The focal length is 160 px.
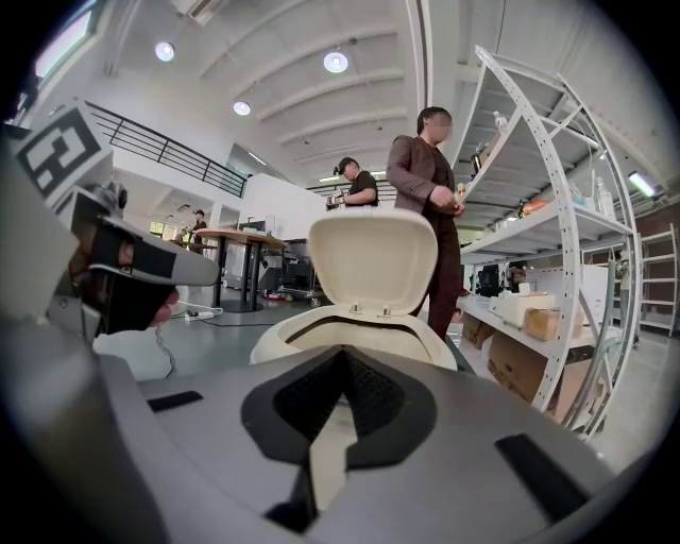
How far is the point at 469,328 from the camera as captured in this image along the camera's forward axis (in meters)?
1.252

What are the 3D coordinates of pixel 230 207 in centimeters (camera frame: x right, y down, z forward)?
(-374.0, -205.1, 458.8)

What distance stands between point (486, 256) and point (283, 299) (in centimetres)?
241.0

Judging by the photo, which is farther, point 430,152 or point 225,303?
point 225,303

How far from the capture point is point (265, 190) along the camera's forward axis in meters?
4.366

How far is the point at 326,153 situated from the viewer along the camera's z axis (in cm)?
544.2

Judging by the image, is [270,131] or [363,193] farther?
[270,131]

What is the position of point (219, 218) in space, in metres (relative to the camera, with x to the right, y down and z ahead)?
(-3.995, -1.651, 4.408)

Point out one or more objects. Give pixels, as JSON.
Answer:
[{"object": "upright lid", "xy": [373, 260]}]

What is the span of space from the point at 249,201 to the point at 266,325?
4.861m

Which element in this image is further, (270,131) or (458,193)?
(270,131)

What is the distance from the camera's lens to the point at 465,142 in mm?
830

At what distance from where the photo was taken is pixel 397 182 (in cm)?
71.6

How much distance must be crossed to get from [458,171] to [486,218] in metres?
0.525

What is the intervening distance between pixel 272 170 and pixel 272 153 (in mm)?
690

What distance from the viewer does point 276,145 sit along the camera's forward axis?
198.89 inches

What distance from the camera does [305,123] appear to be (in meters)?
4.160

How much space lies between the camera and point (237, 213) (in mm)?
4894
